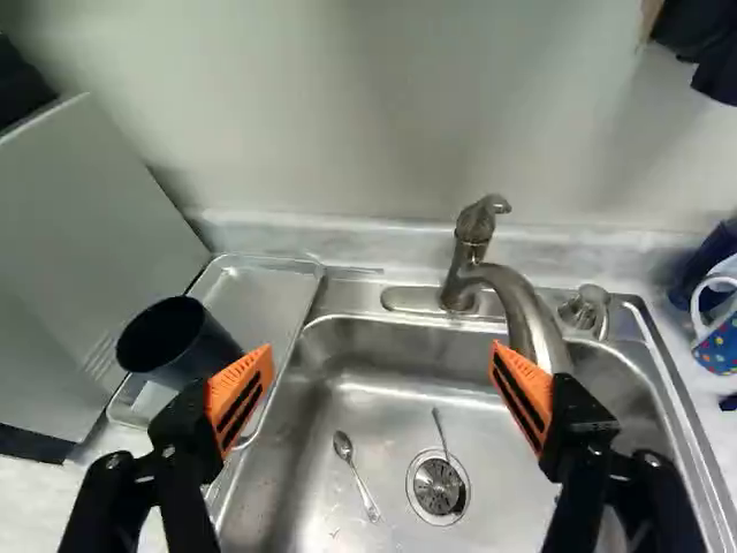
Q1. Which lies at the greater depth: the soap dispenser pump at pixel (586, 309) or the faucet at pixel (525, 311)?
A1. The soap dispenser pump

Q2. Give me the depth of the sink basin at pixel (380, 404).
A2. 22.4 inches

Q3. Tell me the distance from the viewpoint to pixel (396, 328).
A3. 18.9 inches

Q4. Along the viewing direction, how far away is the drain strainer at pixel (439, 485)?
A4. 19.0 inches

